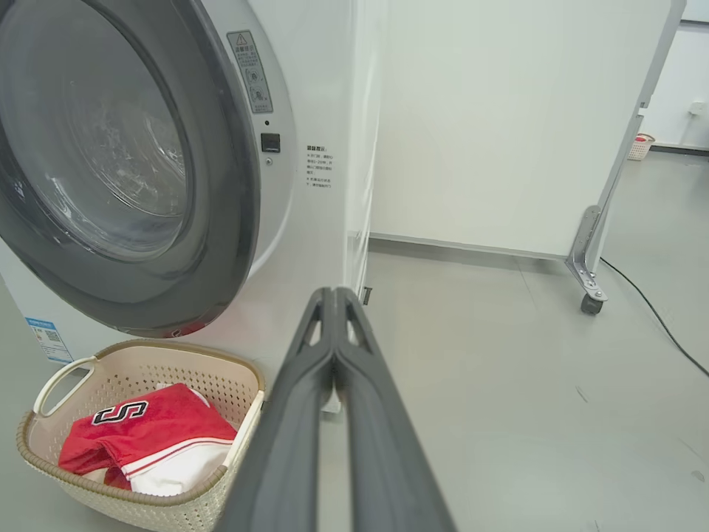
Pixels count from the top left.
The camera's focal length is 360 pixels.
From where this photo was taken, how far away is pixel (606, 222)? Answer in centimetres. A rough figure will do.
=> 102
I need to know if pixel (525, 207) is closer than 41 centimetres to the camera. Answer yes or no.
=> no
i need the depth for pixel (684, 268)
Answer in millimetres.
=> 1242
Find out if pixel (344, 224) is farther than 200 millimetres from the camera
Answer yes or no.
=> yes
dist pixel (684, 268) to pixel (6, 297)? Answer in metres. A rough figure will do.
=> 2.05
